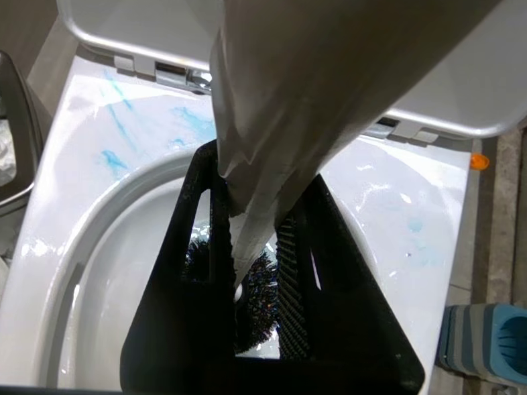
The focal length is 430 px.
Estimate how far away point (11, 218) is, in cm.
55.7
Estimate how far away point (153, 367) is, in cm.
7.0
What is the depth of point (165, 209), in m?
0.48
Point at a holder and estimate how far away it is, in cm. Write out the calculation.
Position in the image: (504, 343)
Edges: (498, 383), (509, 304)
Span in the image = sqrt((509 - 498)^2 + (383 - 304)^2) = 80 px
True span: about 10.9 cm
Depth = focal length * true span / span in the image = 430 * 10.9 / 80 = 58.6 cm
